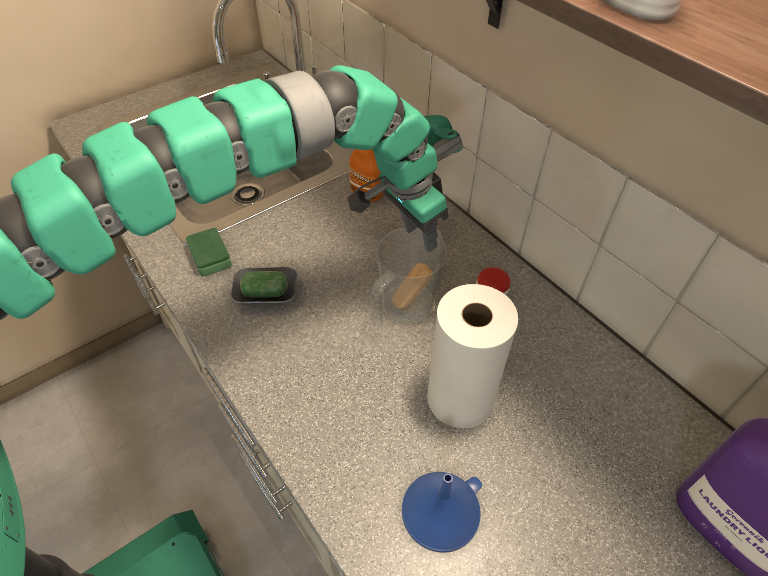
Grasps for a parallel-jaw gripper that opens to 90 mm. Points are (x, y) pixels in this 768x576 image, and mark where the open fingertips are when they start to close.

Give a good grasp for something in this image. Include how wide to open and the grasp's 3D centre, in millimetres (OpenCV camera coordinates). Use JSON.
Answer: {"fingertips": [[189, 262], [230, 248]], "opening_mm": 85, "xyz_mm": [-352, -66, 1173]}

